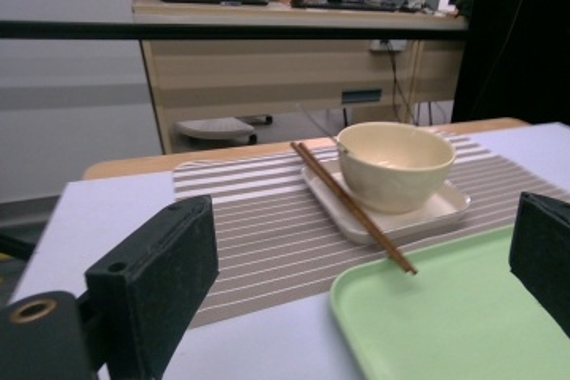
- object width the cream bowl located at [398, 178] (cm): 10.1
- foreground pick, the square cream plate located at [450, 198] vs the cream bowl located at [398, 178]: cream bowl
